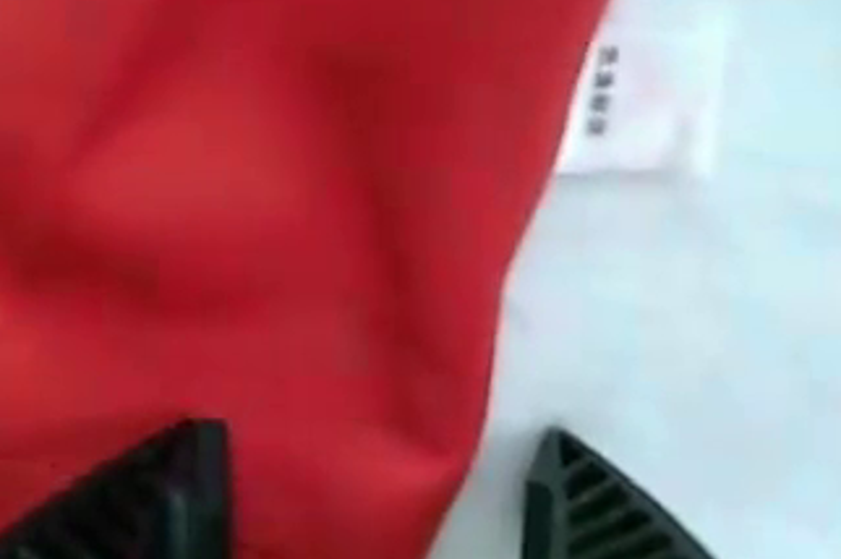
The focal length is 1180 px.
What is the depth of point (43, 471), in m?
0.131
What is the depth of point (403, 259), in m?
0.117
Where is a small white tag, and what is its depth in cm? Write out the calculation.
Position in the image: (654, 71)
Opposite edges: (582, 67), (722, 86)
Size in pixels = √((722 - 582)² + (86 - 67)²) = 141 px
Actual size ≈ 1.2 cm
Depth = focal length × actual size / size in pixels = 1180 × 1.2 / 141 = 10.0 cm
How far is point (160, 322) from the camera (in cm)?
12.5
